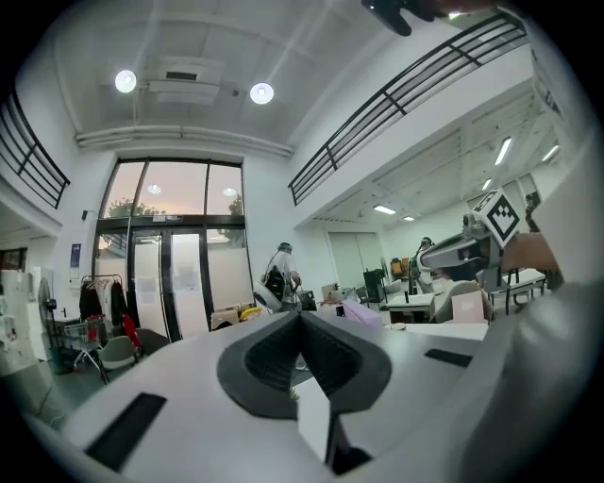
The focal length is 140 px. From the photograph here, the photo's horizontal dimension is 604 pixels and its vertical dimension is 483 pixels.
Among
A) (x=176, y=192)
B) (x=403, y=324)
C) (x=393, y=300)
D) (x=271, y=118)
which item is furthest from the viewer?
(x=271, y=118)

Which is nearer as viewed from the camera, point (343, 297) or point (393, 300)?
point (393, 300)

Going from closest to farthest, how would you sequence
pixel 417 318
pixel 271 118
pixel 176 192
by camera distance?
pixel 417 318, pixel 176 192, pixel 271 118

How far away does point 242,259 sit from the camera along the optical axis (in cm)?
317.9

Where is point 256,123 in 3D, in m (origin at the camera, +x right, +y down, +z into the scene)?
(-1.250, -3.614, 3.526)

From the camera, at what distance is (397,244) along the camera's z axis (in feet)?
19.120

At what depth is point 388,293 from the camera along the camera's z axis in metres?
4.565

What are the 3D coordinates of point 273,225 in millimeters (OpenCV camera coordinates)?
(-604, -382, 3529)

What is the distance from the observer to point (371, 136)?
6.409ft

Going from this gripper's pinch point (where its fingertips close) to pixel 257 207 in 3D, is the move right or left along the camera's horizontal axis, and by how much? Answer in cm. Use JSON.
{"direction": "left", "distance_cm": 101.6}

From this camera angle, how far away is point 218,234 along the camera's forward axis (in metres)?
3.042

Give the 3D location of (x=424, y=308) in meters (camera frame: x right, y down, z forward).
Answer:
(1.592, 0.842, 1.337)

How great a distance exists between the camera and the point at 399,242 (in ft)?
18.848

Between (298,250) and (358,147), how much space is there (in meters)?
2.680

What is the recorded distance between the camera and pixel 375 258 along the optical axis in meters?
5.622

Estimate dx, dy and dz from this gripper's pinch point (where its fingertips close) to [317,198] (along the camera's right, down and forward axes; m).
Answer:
(0.426, -0.965, 2.843)

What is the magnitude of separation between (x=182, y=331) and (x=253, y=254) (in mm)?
2225

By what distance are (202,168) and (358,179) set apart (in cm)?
386.0

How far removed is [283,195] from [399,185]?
2.999 m

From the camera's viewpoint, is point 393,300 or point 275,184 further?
point 275,184

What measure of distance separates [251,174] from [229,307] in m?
3.403

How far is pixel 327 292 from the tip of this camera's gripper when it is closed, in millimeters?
4021

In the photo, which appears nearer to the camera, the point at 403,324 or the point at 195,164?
the point at 403,324

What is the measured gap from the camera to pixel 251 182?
356.1cm

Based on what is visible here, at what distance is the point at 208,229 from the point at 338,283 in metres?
3.723

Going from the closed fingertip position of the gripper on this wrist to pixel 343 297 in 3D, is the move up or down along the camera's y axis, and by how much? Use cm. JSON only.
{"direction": "down", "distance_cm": 134.7}

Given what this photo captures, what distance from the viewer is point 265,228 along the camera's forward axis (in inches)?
134.46
